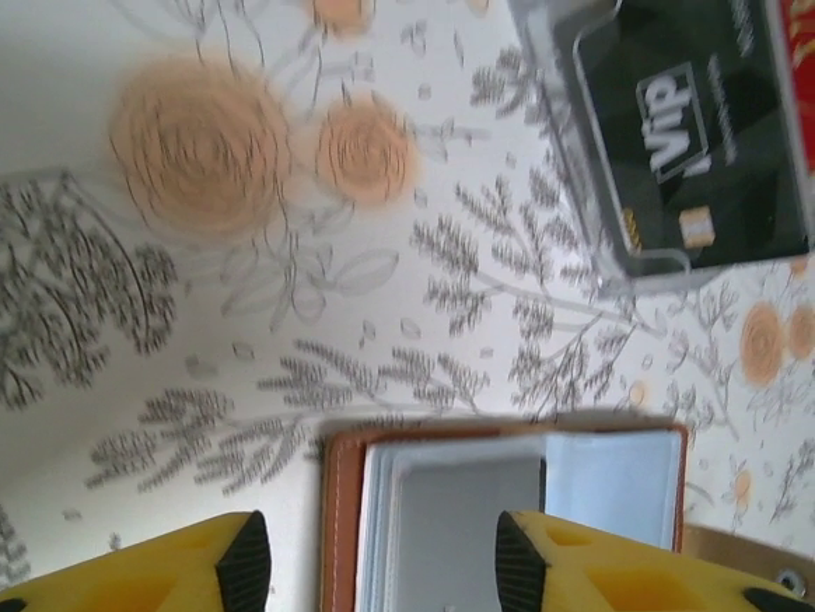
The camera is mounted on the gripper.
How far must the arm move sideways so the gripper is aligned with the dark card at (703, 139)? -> 96 millimeters to the right
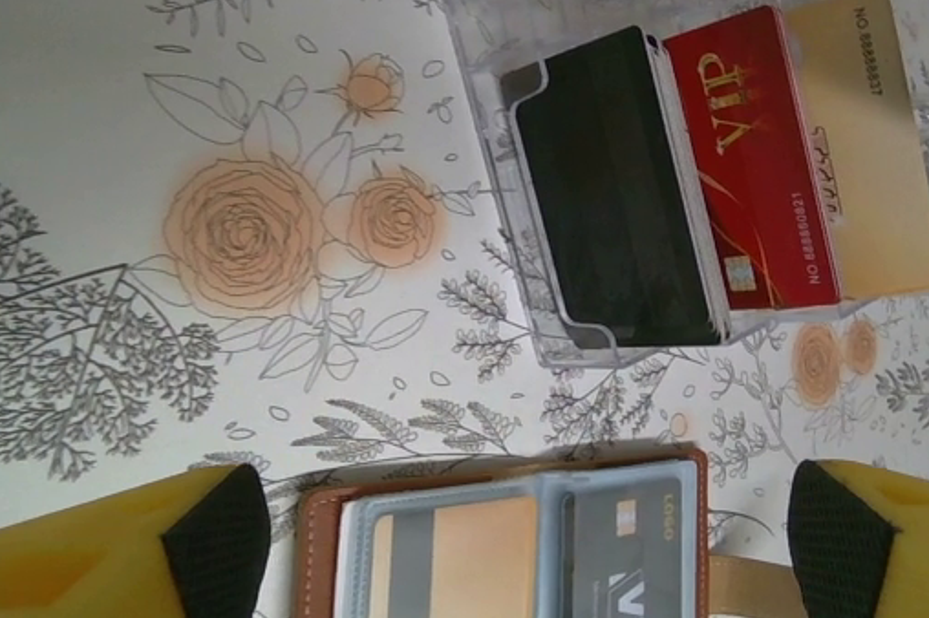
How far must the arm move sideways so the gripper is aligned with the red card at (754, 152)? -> 68 millimeters to the right
